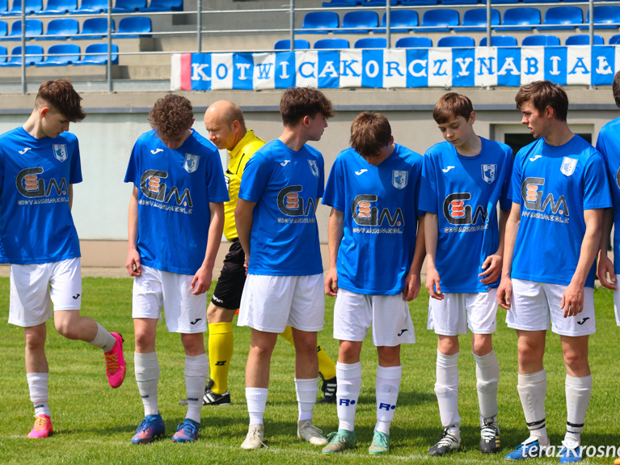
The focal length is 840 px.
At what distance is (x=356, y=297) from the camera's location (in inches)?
199

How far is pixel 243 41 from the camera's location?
2059 cm

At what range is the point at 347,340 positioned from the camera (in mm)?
5071

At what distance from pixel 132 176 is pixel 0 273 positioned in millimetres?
11600

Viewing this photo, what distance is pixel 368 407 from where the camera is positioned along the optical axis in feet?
20.8

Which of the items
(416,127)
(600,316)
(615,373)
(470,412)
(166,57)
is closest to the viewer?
(470,412)

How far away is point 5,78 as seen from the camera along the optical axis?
20525mm

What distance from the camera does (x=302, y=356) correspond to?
17.3ft

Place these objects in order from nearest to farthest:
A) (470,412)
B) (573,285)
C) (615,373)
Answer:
(573,285)
(470,412)
(615,373)

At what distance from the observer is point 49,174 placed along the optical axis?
5526 mm

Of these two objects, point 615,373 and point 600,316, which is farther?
point 600,316

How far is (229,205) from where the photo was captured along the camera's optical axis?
6635 millimetres

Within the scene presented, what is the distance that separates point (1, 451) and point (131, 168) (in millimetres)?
1918

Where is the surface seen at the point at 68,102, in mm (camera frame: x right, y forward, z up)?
(-1554, 5390, 837)

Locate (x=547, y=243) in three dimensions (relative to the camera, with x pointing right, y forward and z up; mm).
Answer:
(1330, 4699, -63)

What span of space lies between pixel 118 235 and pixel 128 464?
42.6ft

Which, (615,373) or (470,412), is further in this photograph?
(615,373)

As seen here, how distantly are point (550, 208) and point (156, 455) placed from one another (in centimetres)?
265

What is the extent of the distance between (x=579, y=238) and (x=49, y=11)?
21.5 metres

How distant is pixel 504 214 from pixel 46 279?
2.97 metres

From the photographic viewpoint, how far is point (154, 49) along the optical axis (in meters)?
21.4

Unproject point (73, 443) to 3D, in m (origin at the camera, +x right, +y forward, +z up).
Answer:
(-1.48, 5.25, -1.32)

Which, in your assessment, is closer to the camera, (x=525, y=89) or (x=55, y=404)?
(x=525, y=89)
